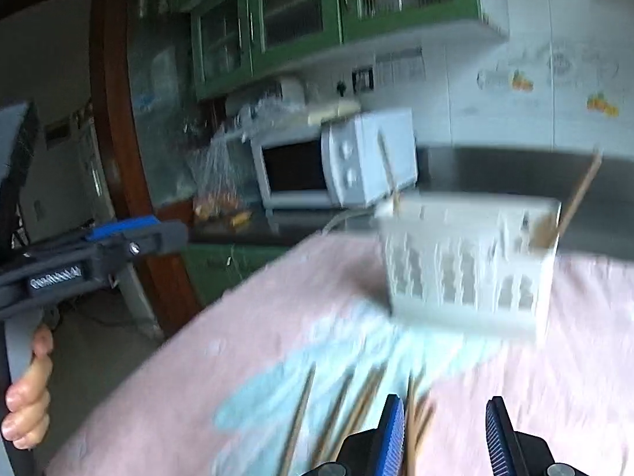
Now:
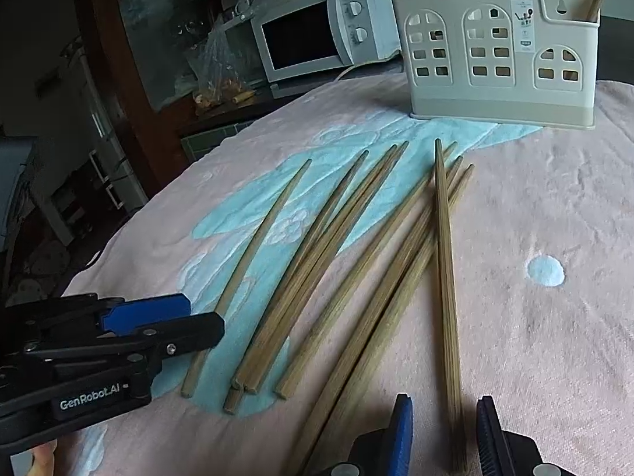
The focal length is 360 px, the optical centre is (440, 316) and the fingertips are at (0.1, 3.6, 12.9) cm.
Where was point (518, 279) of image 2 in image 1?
out of view
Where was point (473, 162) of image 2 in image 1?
[437, 397]
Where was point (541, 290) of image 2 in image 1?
out of view
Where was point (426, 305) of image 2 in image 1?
out of view
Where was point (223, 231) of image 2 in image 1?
[242, 429]
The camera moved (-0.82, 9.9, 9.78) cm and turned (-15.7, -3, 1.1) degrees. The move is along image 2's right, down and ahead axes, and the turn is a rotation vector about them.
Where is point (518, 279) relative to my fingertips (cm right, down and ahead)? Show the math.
In image 1: out of view, so can't triangulate
Estimated depth ≈ 17.2 cm
Right of the camera = (x - centre x) × depth / focal length = (518 - 440) × 17.2 / 360 = 3.7 cm
Down from the camera = (y - centre y) × depth / focal length = (279 - 316) × 17.2 / 360 = -1.8 cm
Offset = (right, down, depth) - fingertips = (3.7, -1.8, 17.2) - (0.1, 3.6, 12.9) = (3.6, -5.4, 4.3) cm
Would closing now pinch that exact spot? no
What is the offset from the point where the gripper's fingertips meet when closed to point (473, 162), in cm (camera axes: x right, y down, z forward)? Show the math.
In image 1: (437, 397)
Lens distortion: too large to triangulate
Estimated depth ≈ 25.7 cm
Right of the camera ≈ 2.5 cm
Down from the camera ≈ -11.8 cm
Offset = (right, down, depth) - fingertips = (2.5, -11.8, 25.7) - (0.1, 3.6, 12.9) = (2.4, -15.4, 12.8) cm
Would closing now pinch that exact spot? no
